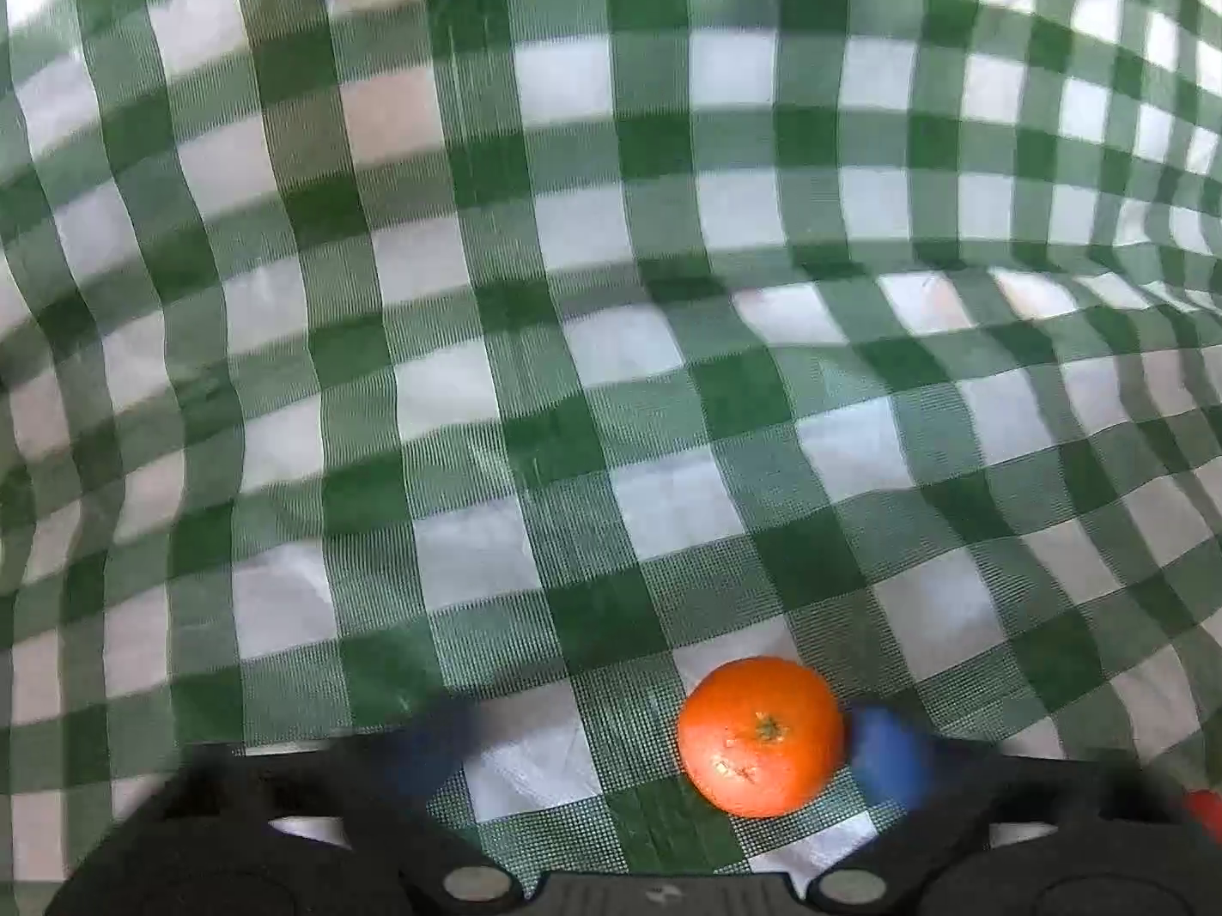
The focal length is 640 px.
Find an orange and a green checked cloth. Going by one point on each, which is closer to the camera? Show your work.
Orange: pixel (761, 728), depth ≈ 12.7 cm
Green checked cloth: pixel (556, 348), depth ≈ 19.6 cm
Depths: 12.7 < 19.6
Answer: orange
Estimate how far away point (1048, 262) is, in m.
0.245
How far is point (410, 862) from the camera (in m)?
0.062
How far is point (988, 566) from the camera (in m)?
0.173
